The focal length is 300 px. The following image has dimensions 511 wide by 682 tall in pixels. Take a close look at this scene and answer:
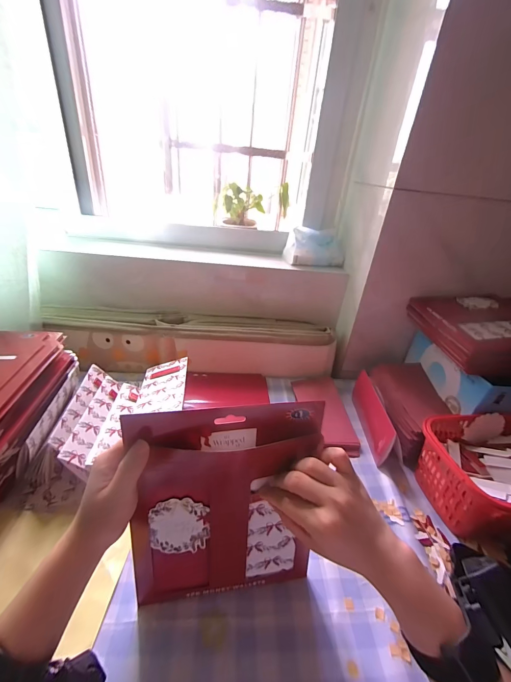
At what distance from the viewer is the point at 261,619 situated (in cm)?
32.8

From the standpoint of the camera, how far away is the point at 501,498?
38.8 cm

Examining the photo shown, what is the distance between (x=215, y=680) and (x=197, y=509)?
0.164 m

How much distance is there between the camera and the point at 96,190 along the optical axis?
2.438 feet

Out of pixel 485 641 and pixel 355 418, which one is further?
pixel 355 418

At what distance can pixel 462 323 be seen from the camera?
51.9 centimetres

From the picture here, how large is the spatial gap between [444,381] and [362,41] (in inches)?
27.15

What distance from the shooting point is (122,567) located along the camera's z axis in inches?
13.94

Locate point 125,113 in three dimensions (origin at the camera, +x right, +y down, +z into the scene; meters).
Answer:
(-0.357, -0.627, 0.822)

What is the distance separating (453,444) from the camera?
47.0 centimetres

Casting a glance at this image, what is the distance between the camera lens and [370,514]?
273 mm

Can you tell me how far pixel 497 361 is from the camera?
1.562ft

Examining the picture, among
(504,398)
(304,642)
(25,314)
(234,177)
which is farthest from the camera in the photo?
(234,177)

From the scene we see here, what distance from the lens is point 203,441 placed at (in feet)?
0.944

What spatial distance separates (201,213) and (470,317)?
79.7cm

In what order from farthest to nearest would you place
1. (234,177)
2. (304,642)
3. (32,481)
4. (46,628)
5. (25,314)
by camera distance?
1. (234,177)
2. (25,314)
3. (32,481)
4. (304,642)
5. (46,628)

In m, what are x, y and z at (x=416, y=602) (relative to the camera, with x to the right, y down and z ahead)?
(0.134, 0.217, 0.248)

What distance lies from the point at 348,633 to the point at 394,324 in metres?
0.529

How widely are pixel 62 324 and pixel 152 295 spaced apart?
26.9cm

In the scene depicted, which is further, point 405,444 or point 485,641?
point 405,444

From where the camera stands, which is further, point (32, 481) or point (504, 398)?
point (504, 398)

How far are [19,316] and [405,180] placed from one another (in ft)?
2.512

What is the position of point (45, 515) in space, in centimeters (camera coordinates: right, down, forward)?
(-27.6, 23.0, 39.3)
